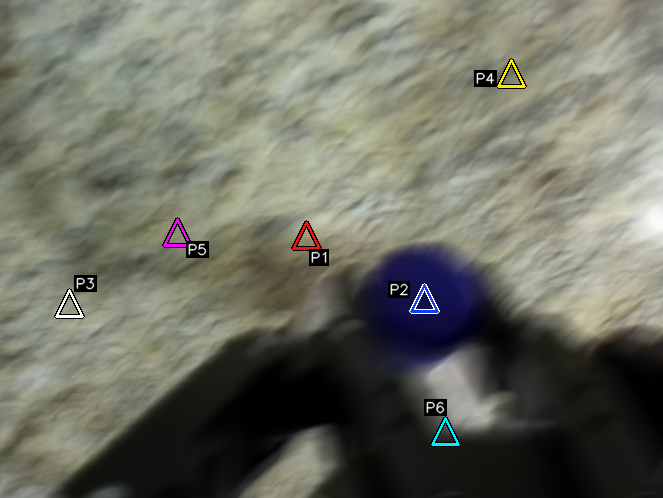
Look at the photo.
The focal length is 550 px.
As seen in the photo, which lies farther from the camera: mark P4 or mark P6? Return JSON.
{"estimate": "mark P4"}
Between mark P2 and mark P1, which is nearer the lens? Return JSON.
{"estimate": "mark P2"}
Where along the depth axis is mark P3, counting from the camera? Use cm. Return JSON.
{"estimate_cm": 30.2}
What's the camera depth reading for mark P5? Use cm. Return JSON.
{"estimate_cm": 28.1}
